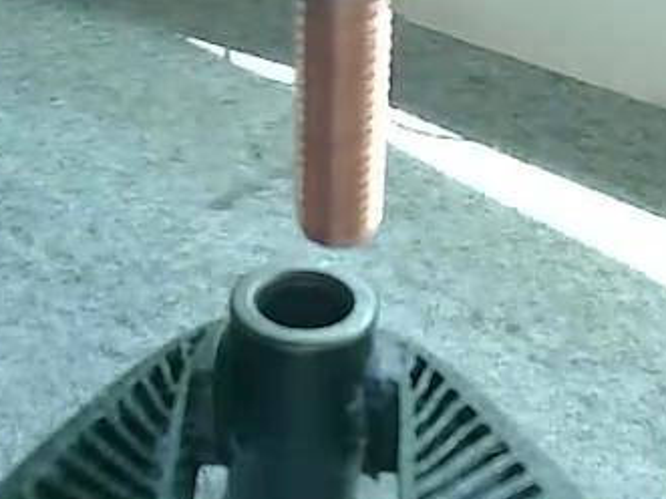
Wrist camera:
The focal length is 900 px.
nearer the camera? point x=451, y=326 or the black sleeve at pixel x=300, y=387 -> The black sleeve at pixel x=300, y=387 is nearer the lens.
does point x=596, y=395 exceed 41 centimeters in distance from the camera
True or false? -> false
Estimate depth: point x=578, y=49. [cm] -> 49.9 centimeters from the camera.
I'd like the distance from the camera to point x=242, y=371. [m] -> Its depth is about 0.113 meters.
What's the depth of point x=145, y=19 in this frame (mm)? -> Approximately 543 millimeters.
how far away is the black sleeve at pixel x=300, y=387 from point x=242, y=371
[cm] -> Best guess: 0.8 centimeters.
